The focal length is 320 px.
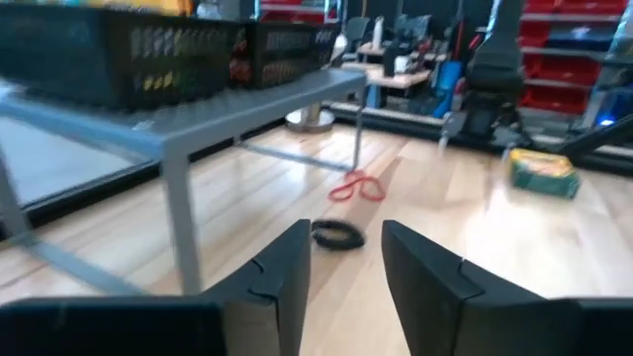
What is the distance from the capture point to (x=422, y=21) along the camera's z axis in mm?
3311

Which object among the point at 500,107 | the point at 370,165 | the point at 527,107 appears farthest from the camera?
the point at 527,107

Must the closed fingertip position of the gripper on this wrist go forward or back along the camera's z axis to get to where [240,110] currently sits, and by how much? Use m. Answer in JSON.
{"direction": "forward", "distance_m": 0.097}

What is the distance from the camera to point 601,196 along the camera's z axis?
0.431 metres

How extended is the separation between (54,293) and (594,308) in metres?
0.310

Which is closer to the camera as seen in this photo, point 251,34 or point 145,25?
point 145,25

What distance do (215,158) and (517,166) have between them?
0.439 meters

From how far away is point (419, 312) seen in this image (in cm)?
7.6

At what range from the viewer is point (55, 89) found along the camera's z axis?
197 mm

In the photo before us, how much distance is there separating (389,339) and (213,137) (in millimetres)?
172

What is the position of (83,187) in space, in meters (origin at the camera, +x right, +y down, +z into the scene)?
(-0.256, 0.007, 0.345)

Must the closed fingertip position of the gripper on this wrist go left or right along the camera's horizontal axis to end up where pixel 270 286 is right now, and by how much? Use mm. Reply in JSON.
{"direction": "left", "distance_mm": 20}

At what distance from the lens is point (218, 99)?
0.235m

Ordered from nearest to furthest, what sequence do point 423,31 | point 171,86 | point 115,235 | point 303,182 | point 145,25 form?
point 145,25 < point 171,86 < point 115,235 < point 303,182 < point 423,31

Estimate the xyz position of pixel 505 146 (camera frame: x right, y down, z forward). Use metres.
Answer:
(0.322, -0.059, 0.548)

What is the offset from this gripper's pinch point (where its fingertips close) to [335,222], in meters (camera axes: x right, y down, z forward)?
(0.007, 0.023, 0.214)

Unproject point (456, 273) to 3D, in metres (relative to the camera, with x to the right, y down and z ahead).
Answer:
(0.029, 0.020, 0.067)

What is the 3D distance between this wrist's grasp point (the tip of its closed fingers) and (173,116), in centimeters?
13.4

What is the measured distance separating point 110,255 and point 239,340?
29.4 centimetres

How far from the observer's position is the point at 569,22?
317.1 centimetres

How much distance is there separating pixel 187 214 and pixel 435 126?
0.578 metres

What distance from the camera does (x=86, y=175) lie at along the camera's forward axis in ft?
1.204

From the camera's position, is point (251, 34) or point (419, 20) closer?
point (251, 34)

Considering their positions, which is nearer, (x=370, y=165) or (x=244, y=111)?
(x=244, y=111)

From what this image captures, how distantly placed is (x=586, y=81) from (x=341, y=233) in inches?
160.13

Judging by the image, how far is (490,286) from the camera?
6.1cm

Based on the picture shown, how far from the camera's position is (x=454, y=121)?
633mm
